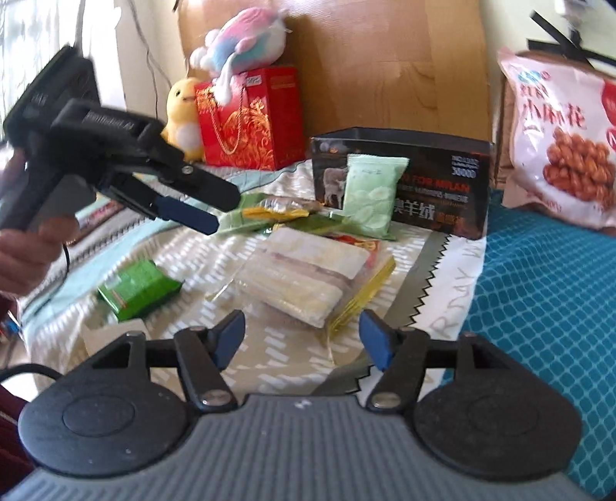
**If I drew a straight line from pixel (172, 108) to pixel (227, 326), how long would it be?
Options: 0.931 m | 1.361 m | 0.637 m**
0.637 m

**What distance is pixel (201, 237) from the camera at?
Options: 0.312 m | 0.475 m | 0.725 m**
0.312 m

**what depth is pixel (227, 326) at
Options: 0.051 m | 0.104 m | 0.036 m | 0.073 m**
0.104 m

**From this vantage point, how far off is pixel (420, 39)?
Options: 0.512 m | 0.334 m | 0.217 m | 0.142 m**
0.334 m

